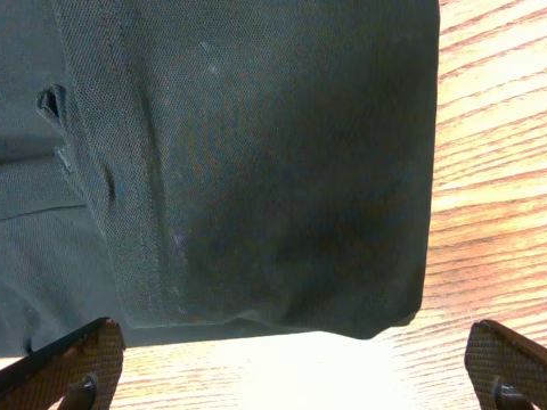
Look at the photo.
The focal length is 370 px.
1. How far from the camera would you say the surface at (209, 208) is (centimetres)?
15.8 centimetres
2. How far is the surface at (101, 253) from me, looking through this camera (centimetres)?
19.6 centimetres
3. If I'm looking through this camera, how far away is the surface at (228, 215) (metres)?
0.160 metres
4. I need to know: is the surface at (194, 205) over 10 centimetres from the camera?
yep
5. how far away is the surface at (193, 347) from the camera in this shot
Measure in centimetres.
21.9 centimetres
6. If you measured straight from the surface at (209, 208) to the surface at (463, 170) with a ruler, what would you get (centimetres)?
11.8 centimetres
